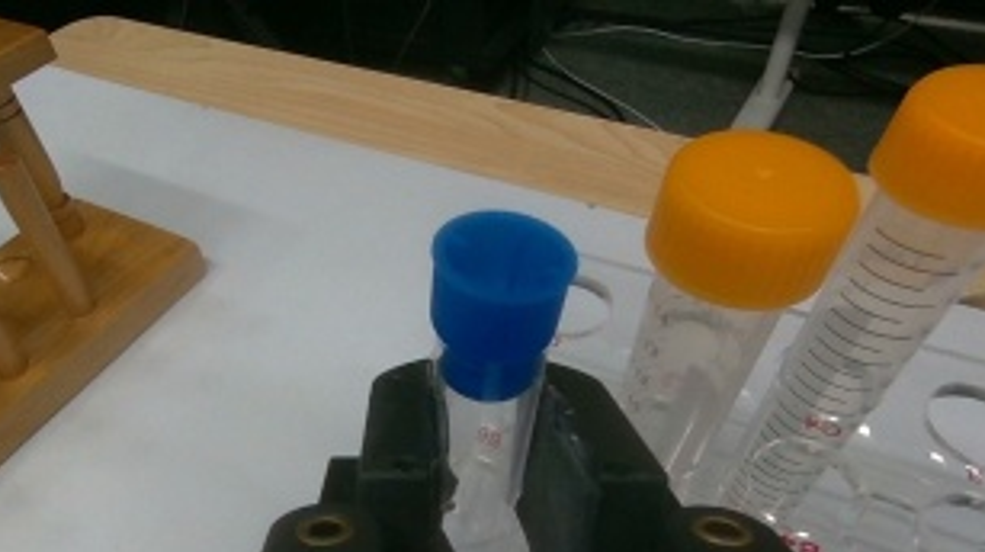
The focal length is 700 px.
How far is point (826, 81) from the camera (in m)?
1.51
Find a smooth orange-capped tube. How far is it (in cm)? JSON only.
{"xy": [755, 203], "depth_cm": 7.4}
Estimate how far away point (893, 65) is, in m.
1.51
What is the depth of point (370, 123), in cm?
36.3
